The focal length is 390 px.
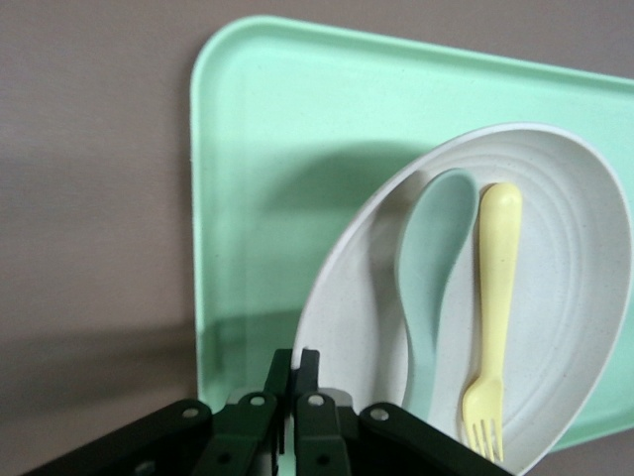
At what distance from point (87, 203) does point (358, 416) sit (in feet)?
0.454

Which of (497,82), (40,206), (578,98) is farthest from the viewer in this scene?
(578,98)

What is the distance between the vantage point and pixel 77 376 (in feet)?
0.570

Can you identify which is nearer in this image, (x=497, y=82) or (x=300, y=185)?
(x=300, y=185)

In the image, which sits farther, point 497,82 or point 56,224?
point 497,82

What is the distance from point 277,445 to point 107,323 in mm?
99

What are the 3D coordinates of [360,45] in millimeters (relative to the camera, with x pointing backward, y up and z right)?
(-182, 94, 19)

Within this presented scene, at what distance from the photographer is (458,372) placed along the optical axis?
210 mm

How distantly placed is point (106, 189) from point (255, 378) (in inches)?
4.58

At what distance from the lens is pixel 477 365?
0.705ft

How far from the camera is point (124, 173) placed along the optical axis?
0.165 meters

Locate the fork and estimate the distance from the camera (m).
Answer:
[495, 317], 0.202 m

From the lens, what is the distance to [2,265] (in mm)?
156

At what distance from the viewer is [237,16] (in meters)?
0.169

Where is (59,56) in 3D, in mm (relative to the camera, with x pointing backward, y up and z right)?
(-150, 73, -102)

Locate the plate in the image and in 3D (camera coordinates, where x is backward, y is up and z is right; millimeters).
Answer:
[565,298], at (-215, -32, 139)

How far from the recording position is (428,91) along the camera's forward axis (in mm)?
206

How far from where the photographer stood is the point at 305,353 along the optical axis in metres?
0.157

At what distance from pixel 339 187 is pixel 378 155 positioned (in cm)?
2.8
